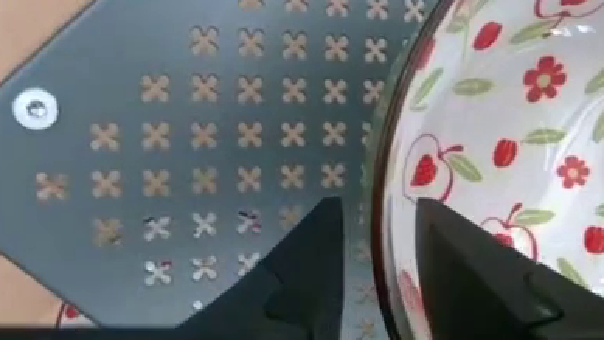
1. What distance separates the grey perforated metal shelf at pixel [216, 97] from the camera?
Its depth is about 14.0 cm.
